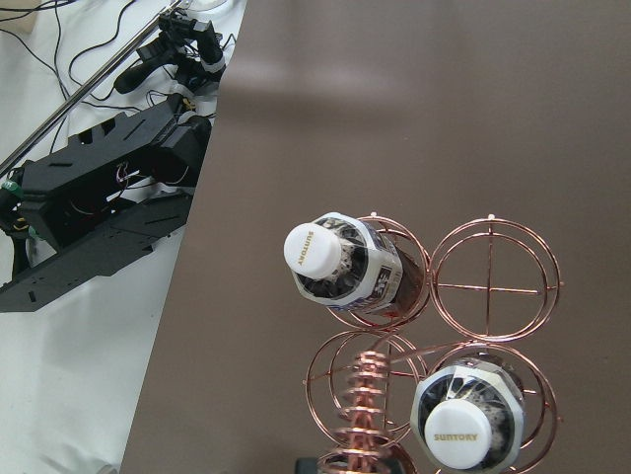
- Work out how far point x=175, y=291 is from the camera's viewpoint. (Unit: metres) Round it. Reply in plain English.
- Roughly 0.66 m.
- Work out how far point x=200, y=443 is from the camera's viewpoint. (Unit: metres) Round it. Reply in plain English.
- Roughly 0.62 m.
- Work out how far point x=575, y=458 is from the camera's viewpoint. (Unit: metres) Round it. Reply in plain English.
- Roughly 0.49 m.
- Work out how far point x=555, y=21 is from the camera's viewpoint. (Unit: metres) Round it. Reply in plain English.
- Roughly 0.56 m.
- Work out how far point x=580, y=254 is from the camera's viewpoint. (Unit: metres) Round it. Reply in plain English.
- Roughly 0.52 m.
